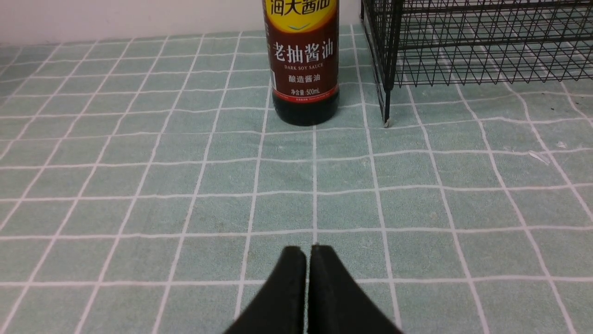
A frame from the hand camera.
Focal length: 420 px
Estimate how far from the lens the spot at pixel x=351, y=84 is.
Answer:
46.3 cm.
Verify: the spot at pixel x=445, y=264 has smaller depth from the camera than the spot at pixel x=192, y=187. Return a boolean.
Answer:
True
What depth does the camera see the spot at pixel x=29, y=204 at?
Answer:
35.1 cm.
please estimate depth for the spot at pixel x=465, y=144
Answer:
37.8 cm.
If I'm looking through this camera, how far away is the spot at pixel x=133, y=32?
Answer:
58.3 cm.
Based on this photo, what's the distance between the spot at pixel x=294, y=284 and the spot at pixel x=445, y=264?
Answer:
22.3 cm.
distance camera the spot at pixel x=294, y=284
Answer:
9.2 cm.
